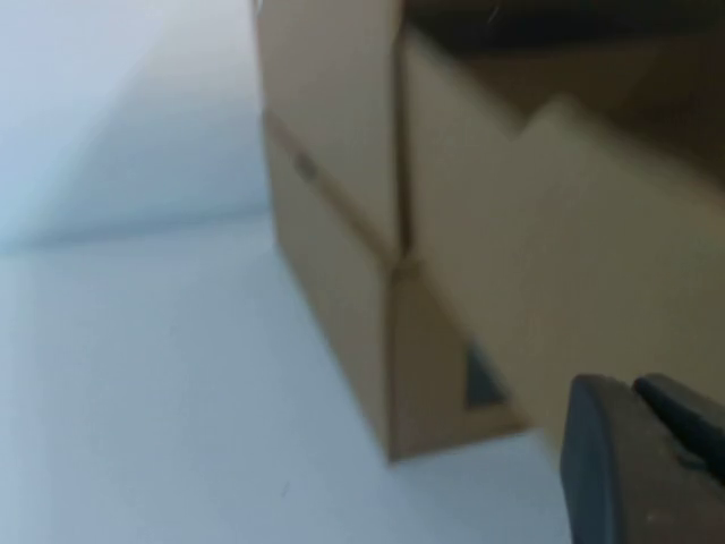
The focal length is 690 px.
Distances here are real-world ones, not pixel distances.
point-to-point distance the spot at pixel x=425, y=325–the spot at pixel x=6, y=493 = 26 centimetres
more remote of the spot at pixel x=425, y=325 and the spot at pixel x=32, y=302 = The spot at pixel x=32, y=302
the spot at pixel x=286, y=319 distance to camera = 55 centimetres
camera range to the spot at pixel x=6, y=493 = 40 centimetres
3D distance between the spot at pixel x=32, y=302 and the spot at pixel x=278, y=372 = 26 centimetres
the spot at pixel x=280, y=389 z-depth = 47 centimetres
